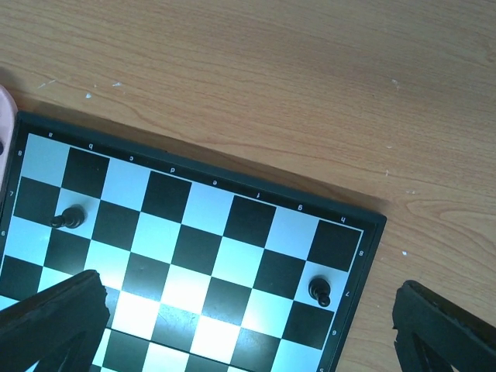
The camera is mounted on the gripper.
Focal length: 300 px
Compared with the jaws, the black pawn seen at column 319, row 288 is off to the right.
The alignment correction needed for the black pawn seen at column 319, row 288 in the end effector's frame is 47 mm right and 86 mm down.
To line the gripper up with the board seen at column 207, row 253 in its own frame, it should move 33 mm left and 70 mm down.
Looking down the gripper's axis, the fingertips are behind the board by 107 mm.
